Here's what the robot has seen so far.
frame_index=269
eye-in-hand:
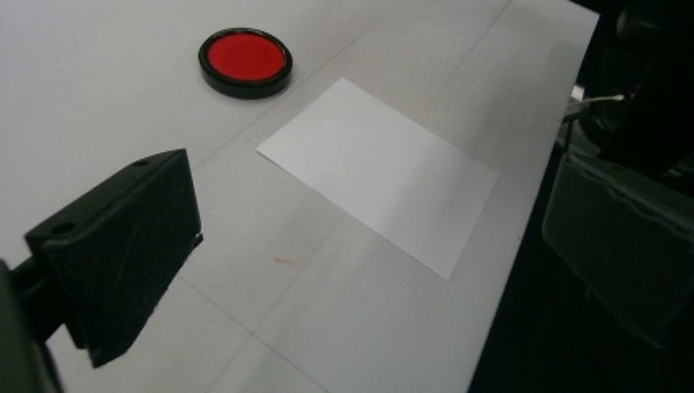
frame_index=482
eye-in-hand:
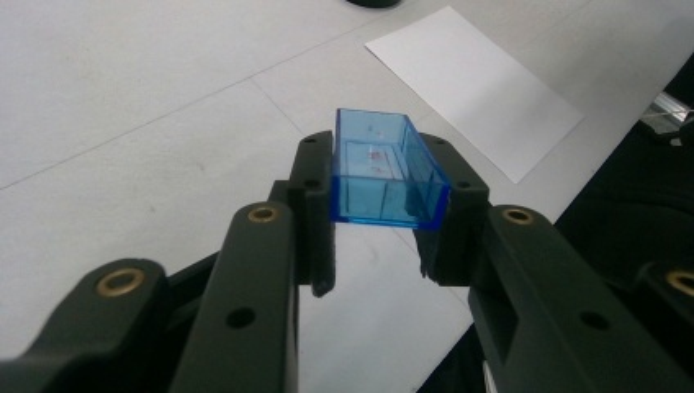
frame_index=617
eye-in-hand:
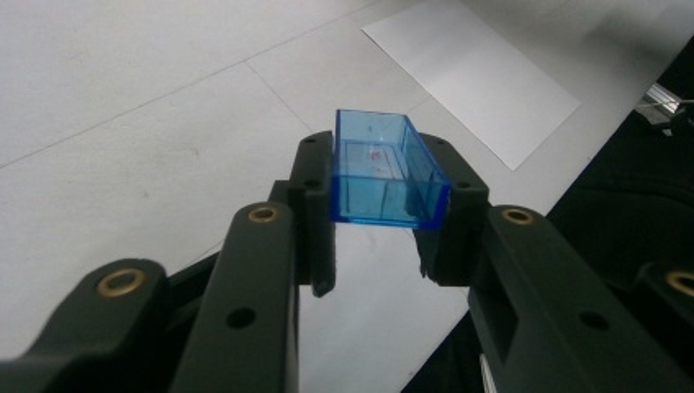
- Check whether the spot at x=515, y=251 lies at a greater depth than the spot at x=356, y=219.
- No
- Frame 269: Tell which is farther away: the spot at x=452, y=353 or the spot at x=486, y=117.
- The spot at x=486, y=117 lies farther out.
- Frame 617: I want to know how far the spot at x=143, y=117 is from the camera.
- Somewhere near 19.4 centimeters.
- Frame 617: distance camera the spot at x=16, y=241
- It's about 15.4 centimeters away.
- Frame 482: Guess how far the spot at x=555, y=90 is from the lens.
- Around 28.9 centimeters.
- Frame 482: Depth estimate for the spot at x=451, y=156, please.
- About 10.2 centimeters from the camera.
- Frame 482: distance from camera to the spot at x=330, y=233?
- Depth: 8.7 centimeters.
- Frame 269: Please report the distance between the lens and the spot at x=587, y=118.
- The spot at x=587, y=118 sits about 78.8 centimeters away.
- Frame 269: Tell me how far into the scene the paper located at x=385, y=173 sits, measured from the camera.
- 25.2 centimeters.
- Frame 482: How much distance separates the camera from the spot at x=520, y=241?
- Depth: 7.0 centimeters.
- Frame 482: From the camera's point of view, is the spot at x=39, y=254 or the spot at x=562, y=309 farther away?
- It would be the spot at x=39, y=254.
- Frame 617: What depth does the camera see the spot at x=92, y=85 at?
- Close to 19.6 centimeters.
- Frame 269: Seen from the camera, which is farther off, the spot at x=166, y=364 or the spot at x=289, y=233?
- I'd go with the spot at x=289, y=233.
